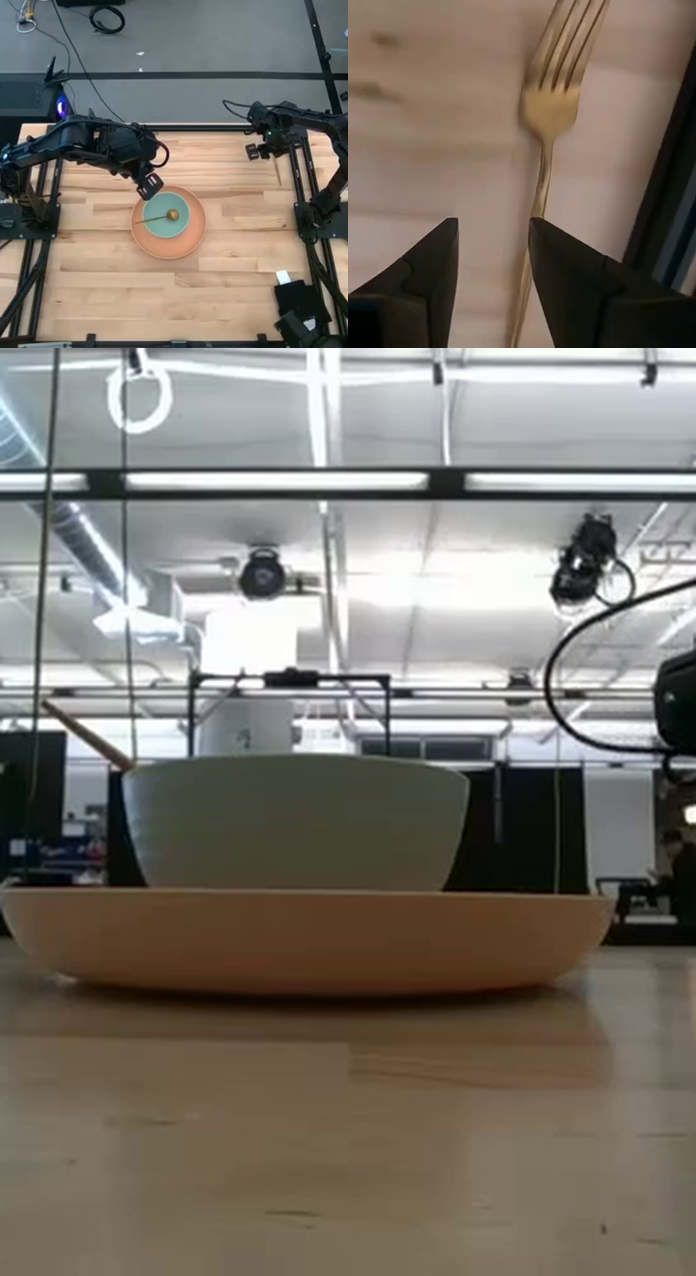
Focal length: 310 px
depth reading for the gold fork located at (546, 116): 14 centimeters
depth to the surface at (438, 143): 13 centimeters
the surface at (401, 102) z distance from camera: 12 centimeters
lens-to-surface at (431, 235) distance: 8 centimeters
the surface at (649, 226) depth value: 17 centimeters
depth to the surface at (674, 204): 16 centimeters
